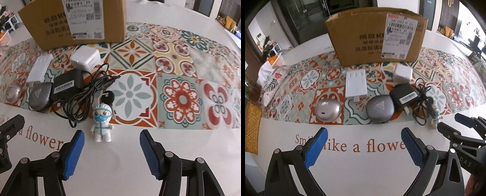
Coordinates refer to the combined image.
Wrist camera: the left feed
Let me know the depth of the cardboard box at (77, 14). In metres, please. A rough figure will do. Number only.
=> 0.16
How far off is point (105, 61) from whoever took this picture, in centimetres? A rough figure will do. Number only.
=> 21
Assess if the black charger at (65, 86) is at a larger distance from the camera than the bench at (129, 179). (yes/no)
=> yes
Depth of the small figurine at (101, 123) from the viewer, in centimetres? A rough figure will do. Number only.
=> 14
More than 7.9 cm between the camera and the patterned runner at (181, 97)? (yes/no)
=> yes
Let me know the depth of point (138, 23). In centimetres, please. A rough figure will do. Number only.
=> 28
